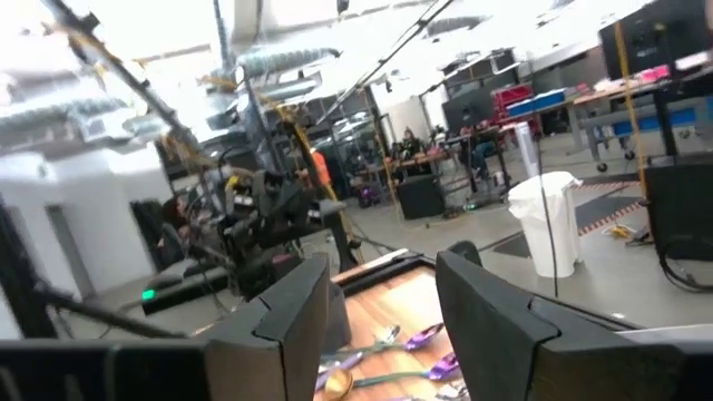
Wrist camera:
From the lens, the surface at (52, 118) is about 175.7 inches away.
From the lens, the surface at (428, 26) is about 220.1 inches away.
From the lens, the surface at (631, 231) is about 107.6 inches away.
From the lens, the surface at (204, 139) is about 218.7 inches away.
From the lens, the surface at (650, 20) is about 95.7 inches away.
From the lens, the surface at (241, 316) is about 2.5 inches away.
